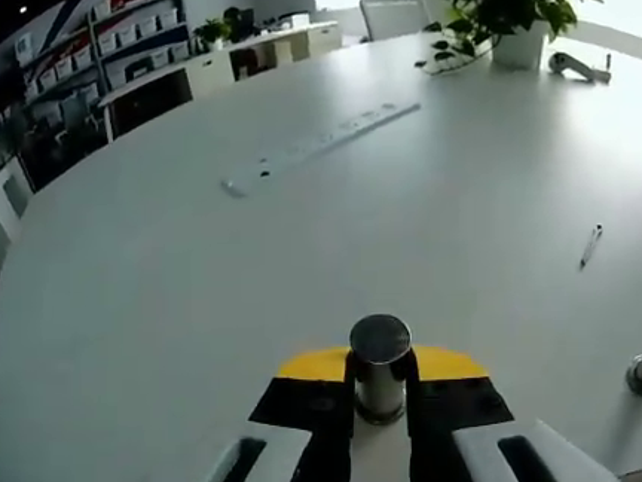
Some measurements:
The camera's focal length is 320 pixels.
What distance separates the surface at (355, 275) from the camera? It's 21.1cm away.
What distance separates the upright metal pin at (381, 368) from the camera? It's 9.7cm away.
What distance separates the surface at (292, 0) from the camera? It's 358.6cm away.
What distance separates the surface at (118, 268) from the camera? It's 26.9cm away.
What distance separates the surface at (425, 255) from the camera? It's 21.0cm away.
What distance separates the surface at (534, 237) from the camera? It's 19.6cm away.
